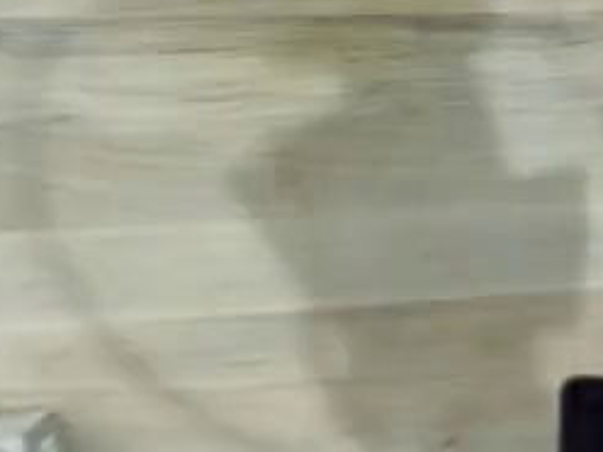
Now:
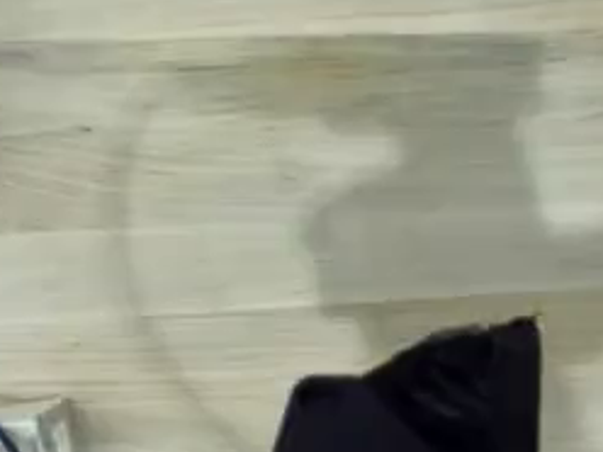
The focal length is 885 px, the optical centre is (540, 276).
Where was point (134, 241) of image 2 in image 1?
[121, 241]
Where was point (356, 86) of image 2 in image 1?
[362, 71]
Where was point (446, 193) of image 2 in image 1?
[459, 187]
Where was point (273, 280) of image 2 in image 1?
[274, 281]
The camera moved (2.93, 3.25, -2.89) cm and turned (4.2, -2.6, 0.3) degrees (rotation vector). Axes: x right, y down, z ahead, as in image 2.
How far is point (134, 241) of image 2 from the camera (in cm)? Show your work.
Same point in image 1: (121, 241)
Lens distortion: small
With the camera's turn undone = (121, 241) rotated by (-4.2, 2.6, -0.3) degrees = (169, 308)
Disparity in y = 308 − 241 = 67 px
Pixels from centre = 308 − 276 = 32 px
Depth = (focal length × move down − pixels from centre × move ahead) / disparity = (885 × 3.25 − 32 × (-2.89)) / 67 = (2876.25 − (-92.48)) / 67 = 2968.73 / 67 = 44.3 cm
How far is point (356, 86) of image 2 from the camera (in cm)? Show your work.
Same point in image 1: (362, 71)
Lens distortion: small
With the camera's turn undone = (362, 71) rotated by (-4.2, 2.6, -0.3) degrees = (405, 140)
Disparity in y = 140 − 86 = 54 px
Pixels from centre = 140 − 276 = -136 px
Depth = (focal length × move down − pixels from centre × move ahead) / disparity = (885 × 3.25 − (-136) × (-2.89)) / 54 = (2876.25 − 393.04) / 54 = 2483.21 / 54 = 46.0 cm
